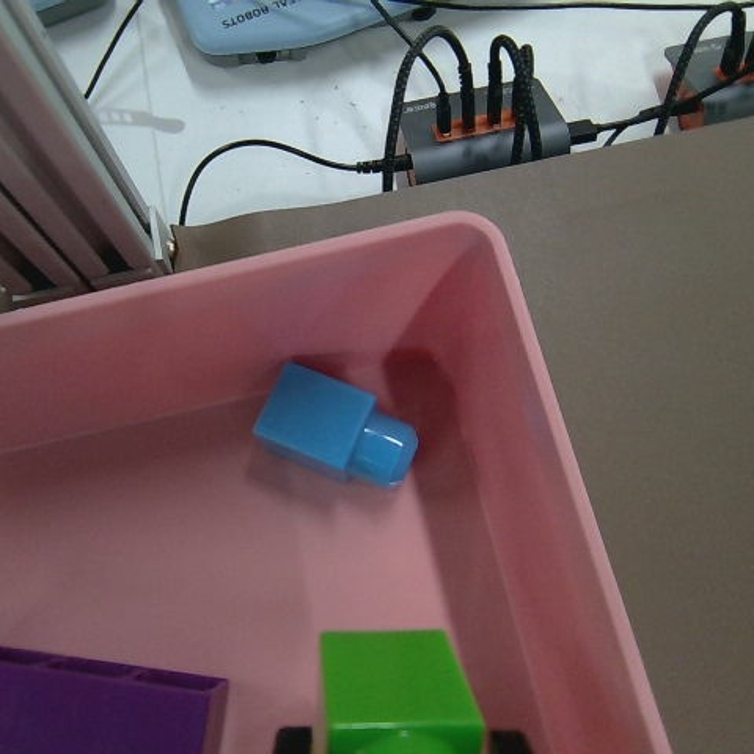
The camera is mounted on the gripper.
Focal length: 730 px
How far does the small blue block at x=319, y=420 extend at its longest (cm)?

5.8 cm

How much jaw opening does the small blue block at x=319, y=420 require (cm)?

3.3 cm

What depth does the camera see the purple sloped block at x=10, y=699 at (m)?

0.245 m

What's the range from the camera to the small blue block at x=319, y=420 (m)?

0.270 m

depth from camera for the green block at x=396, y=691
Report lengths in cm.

14.9 cm

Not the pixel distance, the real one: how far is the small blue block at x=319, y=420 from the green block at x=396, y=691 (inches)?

5.2 in

